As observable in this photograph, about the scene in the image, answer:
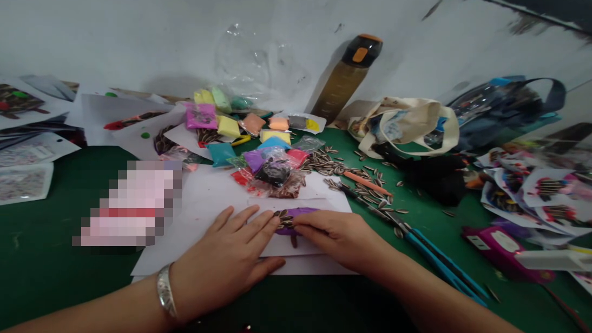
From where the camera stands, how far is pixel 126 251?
0.172m

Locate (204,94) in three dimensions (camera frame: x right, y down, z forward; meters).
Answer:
(-0.201, -0.209, 0.353)

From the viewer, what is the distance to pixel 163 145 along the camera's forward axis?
0.267 meters

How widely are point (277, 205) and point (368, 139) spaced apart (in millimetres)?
320

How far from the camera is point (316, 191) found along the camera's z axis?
1.049 ft

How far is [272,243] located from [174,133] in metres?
0.296

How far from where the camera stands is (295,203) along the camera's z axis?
285 mm

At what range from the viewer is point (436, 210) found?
1.238 ft

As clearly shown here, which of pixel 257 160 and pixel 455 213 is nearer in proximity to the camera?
pixel 257 160

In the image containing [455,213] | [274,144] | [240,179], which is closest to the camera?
[240,179]

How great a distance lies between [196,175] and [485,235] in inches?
20.22

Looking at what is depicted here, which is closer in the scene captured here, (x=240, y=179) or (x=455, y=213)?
(x=240, y=179)

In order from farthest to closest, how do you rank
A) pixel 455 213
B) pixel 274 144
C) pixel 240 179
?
pixel 455 213, pixel 274 144, pixel 240 179

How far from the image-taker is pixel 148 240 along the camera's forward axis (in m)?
0.177

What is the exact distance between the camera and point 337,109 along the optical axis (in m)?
0.473

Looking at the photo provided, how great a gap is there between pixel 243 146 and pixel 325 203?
0.737ft

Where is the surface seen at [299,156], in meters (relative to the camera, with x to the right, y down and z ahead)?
(0.006, -0.026, 0.338)

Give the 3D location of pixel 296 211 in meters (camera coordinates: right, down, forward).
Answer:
(0.000, 0.099, 0.275)

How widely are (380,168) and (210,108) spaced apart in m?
0.416

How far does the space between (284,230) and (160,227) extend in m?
0.162

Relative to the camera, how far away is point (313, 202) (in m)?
0.295

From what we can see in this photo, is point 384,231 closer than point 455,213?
Yes

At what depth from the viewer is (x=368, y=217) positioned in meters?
0.317
